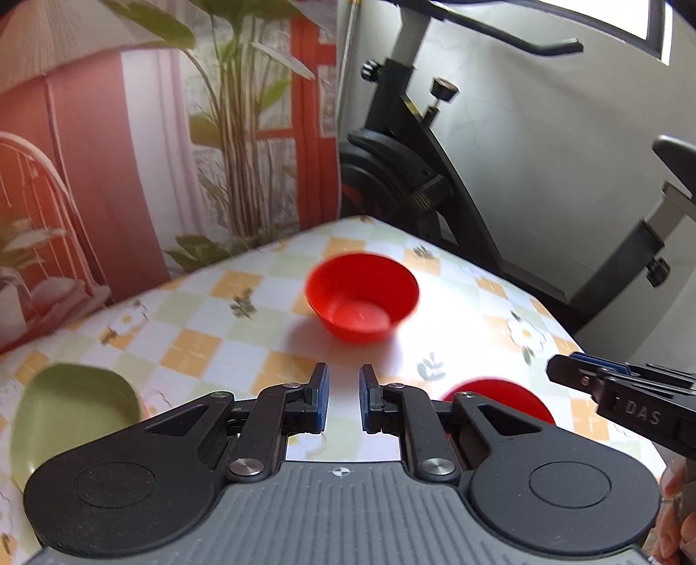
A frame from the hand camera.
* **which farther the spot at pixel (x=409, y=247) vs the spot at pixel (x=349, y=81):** spot at pixel (x=349, y=81)
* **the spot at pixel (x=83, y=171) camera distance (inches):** 13
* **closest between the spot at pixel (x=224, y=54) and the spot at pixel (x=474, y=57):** spot at pixel (x=224, y=54)
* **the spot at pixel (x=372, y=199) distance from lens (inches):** 31
